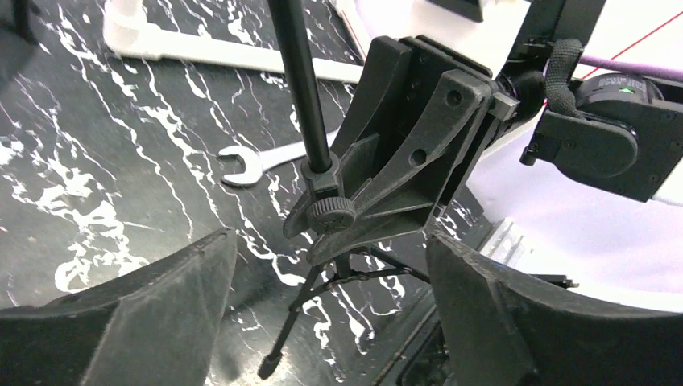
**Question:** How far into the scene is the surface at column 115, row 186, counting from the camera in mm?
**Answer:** The depth is 297 mm.

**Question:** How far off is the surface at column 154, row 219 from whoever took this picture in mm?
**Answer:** Approximately 303 mm.

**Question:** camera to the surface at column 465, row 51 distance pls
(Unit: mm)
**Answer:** About 177 mm from the camera.

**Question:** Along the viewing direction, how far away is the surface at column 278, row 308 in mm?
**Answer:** Depth: 328 mm.

